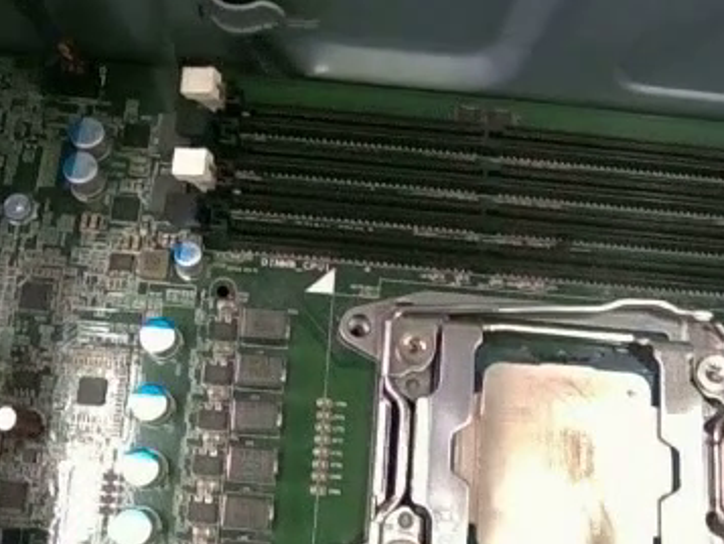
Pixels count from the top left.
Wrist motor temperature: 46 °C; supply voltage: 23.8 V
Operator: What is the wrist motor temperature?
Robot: 46 °C
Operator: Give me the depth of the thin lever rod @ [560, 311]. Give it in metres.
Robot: 0.188
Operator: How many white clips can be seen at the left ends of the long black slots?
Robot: There are two white clips.
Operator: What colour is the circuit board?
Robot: Green
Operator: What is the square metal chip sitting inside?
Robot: The silver metal socket frame
